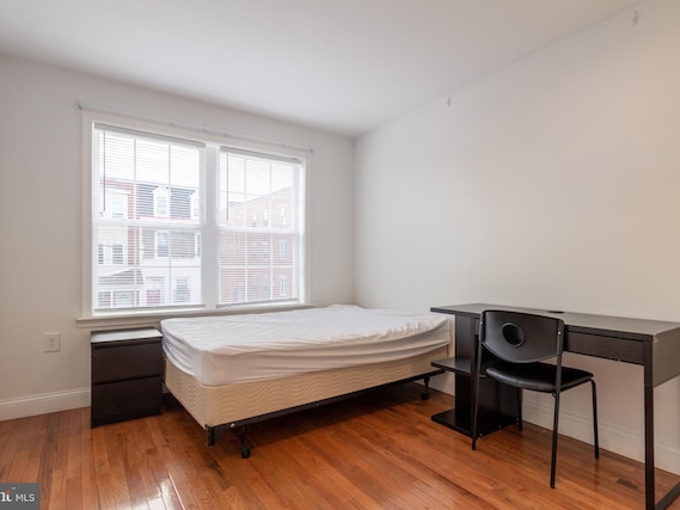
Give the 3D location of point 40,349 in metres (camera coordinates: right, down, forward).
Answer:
(-2.10, 0.66, 2.71)

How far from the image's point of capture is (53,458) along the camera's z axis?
6.86ft

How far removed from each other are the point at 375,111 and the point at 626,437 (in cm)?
302

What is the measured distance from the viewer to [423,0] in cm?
208

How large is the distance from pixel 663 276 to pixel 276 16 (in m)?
2.53

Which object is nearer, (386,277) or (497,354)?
(497,354)

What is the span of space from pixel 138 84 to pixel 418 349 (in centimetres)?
298

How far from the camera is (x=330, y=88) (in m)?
3.12

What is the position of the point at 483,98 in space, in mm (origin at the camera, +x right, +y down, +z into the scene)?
(1086, -1186, 2935)

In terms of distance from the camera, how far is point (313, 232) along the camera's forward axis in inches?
159

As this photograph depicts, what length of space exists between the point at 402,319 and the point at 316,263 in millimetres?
1267

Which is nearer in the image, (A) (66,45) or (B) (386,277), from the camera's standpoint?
(A) (66,45)

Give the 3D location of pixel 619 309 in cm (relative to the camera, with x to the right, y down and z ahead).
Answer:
(158, 31, 219)

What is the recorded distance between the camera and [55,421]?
2583 mm

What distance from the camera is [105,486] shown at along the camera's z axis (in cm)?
183

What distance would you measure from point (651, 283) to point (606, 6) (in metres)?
1.53

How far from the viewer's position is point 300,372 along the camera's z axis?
7.68 feet

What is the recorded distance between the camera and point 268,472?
1.97 m

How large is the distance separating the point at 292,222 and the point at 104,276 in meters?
1.73

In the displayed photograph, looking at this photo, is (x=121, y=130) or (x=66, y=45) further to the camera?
(x=121, y=130)

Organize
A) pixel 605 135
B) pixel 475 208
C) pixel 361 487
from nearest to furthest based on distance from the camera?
1. pixel 361 487
2. pixel 605 135
3. pixel 475 208

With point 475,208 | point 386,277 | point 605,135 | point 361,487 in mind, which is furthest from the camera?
point 386,277

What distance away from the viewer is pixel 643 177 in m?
2.10
